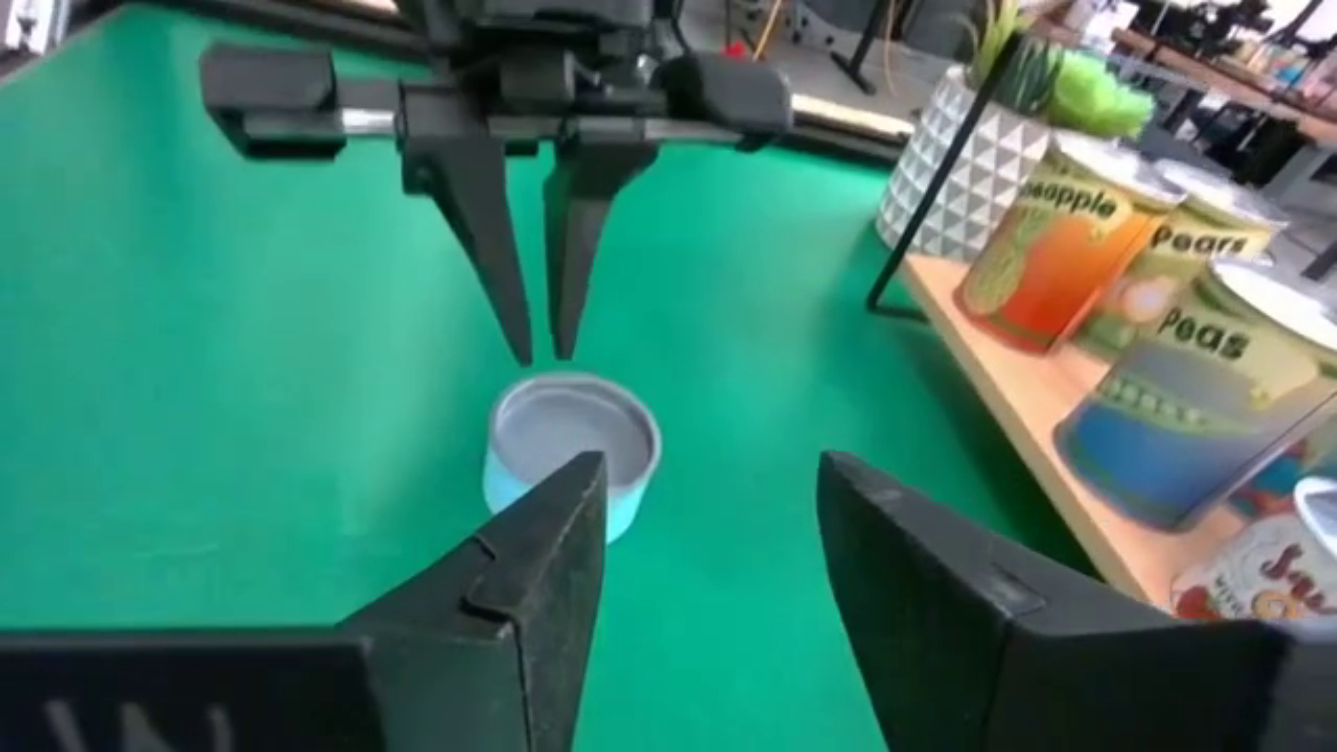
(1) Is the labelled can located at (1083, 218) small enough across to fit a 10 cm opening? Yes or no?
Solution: yes
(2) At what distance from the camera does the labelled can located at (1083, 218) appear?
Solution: about 12.6 in
